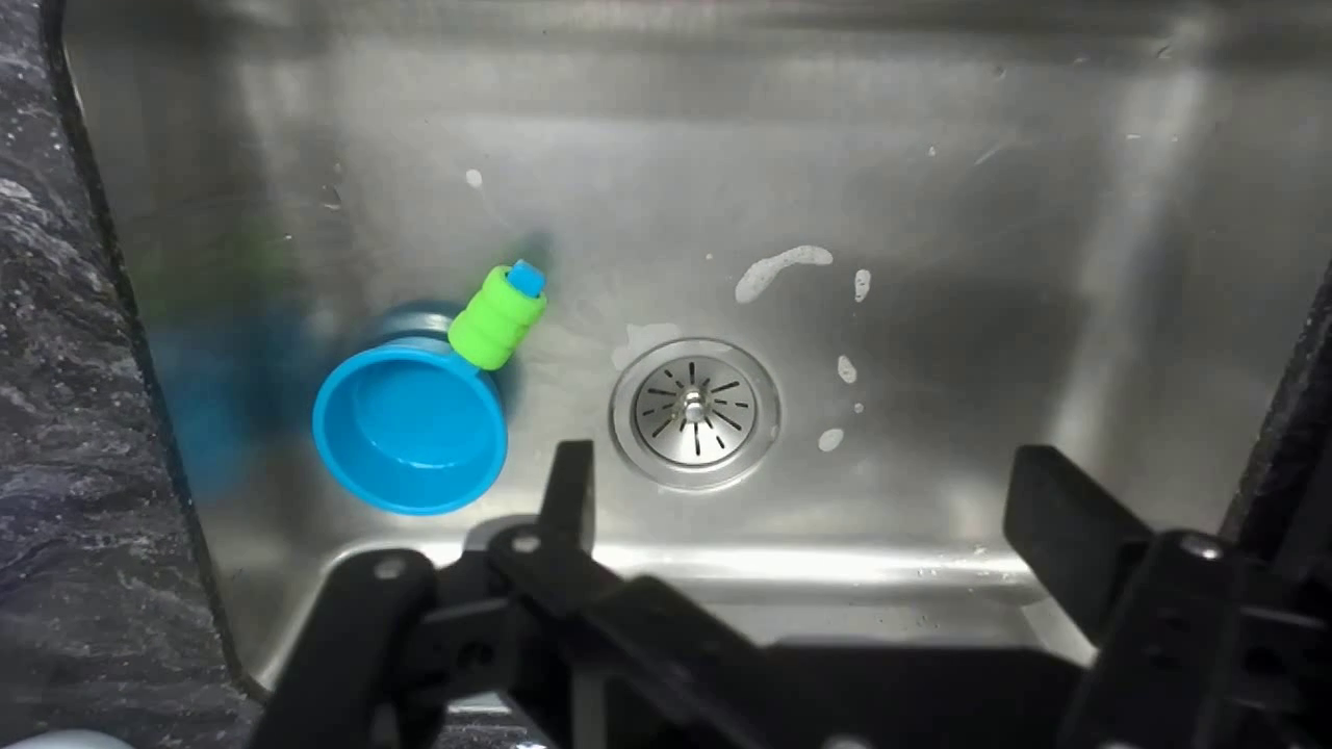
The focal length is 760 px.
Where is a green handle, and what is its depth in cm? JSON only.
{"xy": [498, 323], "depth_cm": 42.9}
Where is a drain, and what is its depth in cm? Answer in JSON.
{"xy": [696, 410], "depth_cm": 51.4}
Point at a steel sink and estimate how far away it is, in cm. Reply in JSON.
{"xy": [916, 198], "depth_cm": 44.7}
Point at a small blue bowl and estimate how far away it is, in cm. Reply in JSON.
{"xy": [411, 432], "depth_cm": 52.2}
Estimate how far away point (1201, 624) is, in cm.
9.1
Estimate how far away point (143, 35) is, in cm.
33.8
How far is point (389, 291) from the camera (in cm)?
47.6
